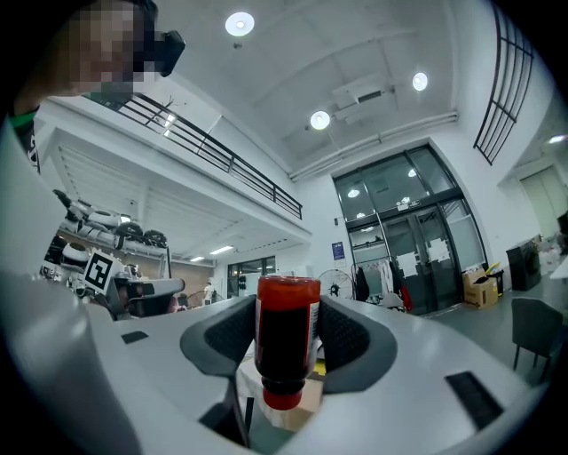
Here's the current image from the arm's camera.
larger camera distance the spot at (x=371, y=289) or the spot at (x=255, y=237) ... spot at (x=255, y=237)
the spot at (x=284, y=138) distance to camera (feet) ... 14.5
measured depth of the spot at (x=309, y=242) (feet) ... 13.6
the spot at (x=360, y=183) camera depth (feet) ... 13.6
